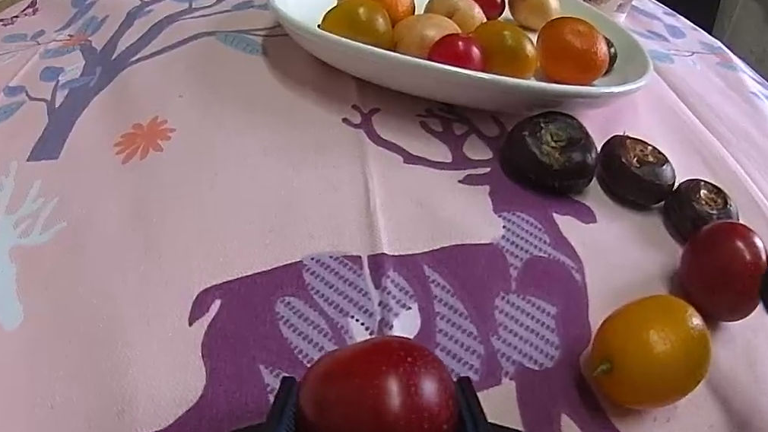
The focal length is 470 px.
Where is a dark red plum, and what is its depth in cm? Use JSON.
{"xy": [379, 418], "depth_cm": 9.4}
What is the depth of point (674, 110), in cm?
27.1
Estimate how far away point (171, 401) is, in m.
0.125
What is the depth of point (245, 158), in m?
0.195
